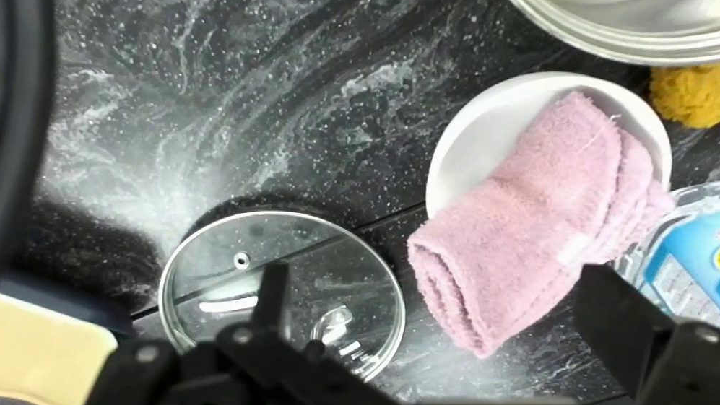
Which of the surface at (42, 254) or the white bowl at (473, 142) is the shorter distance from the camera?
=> The white bowl at (473, 142).
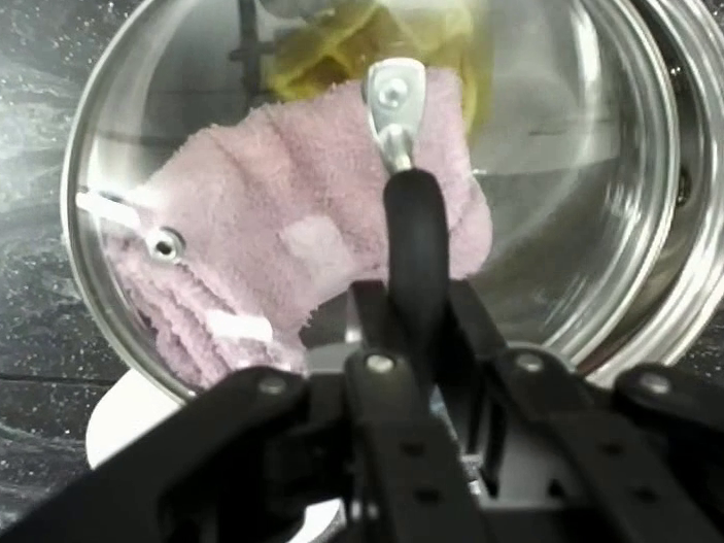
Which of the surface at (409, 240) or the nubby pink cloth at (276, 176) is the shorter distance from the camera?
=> The surface at (409, 240).
